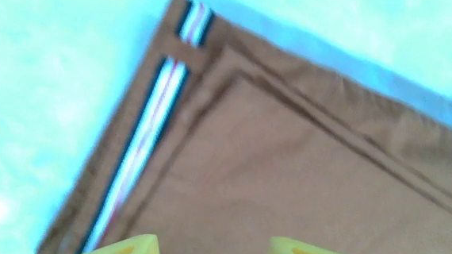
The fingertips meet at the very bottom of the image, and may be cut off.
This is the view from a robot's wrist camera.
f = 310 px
Would the brown cloth @ column 275, row 146 remain out ahead of the end effector after it moves 6.9 cm forward? Return a boolean. -> true
The brown cloth @ column 275, row 146, left or right of the fingertips, and how much? -> right 3.9 cm
